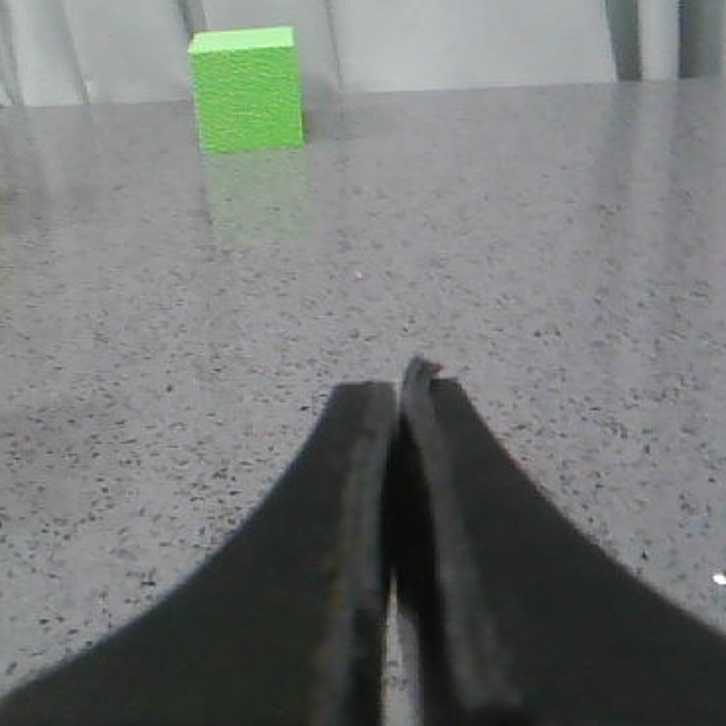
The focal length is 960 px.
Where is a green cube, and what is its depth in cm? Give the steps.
Position in the image: (245, 72)
Endpoints: (242, 31), (251, 149)
Size in the image = sqrt((251 - 242)^2 + (149 - 31)^2) = 118 px
Actual size ≈ 7.1 cm
Depth = focal length * actual size / size in the image = 960 * 7.1 / 118 = 57.8 cm
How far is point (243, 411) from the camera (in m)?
0.306
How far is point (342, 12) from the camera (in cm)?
68.7
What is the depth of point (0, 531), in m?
0.260
